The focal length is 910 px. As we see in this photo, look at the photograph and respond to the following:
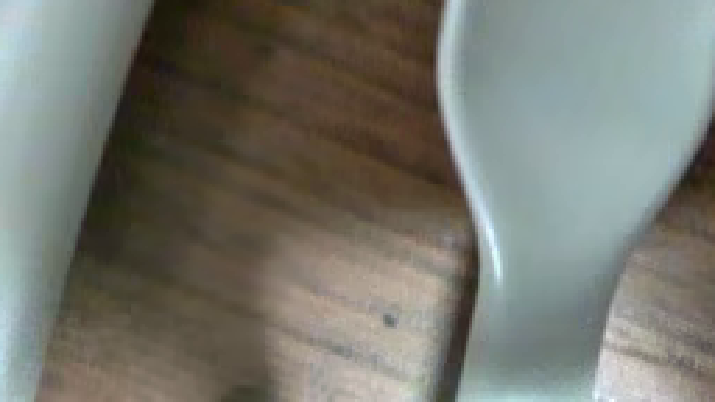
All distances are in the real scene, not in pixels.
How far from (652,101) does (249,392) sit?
0.053 metres

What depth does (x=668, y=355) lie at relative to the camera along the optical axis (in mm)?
94

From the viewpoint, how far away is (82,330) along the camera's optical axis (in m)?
0.101

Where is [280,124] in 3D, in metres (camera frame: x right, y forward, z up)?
(-0.007, 0.090, 0.008)

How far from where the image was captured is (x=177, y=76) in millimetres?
89

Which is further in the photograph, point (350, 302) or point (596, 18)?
point (350, 302)

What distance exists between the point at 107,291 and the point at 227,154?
0.020 m

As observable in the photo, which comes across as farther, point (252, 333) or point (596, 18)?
point (252, 333)

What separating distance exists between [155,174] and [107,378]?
0.024 meters

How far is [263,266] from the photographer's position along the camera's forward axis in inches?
3.78

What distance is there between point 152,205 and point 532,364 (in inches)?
1.60

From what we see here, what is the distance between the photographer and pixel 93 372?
103 millimetres

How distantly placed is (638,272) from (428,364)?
2.4 centimetres

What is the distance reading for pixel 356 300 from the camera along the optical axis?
96mm

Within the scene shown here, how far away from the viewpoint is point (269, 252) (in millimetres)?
95

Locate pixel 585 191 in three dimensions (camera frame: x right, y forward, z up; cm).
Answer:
(2.1, 8.0, 0.1)

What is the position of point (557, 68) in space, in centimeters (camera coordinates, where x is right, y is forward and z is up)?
(1.8, 7.7, 1.2)

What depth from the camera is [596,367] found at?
8.7 cm

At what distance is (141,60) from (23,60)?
0.47 inches

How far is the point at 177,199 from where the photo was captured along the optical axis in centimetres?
9.4
